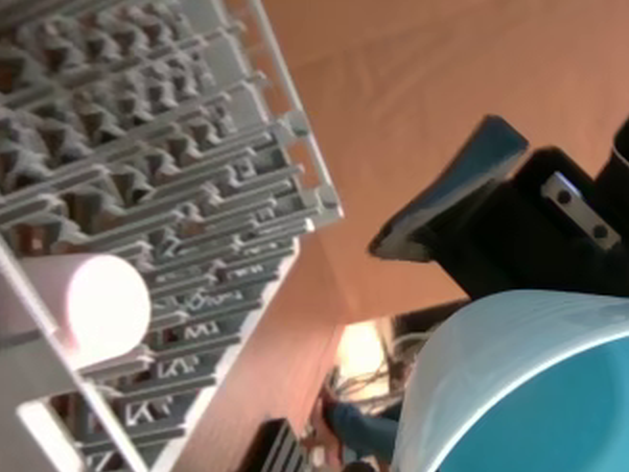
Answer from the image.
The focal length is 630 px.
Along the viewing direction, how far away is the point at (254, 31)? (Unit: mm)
740 millimeters.

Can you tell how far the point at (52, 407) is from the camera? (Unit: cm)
35.1 centimeters.

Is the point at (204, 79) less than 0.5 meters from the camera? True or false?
False.

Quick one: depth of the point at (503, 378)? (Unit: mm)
76 millimeters.

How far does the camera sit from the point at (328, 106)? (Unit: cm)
90.3 centimeters.

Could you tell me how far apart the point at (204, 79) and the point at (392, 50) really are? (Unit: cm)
27.8 centimeters.

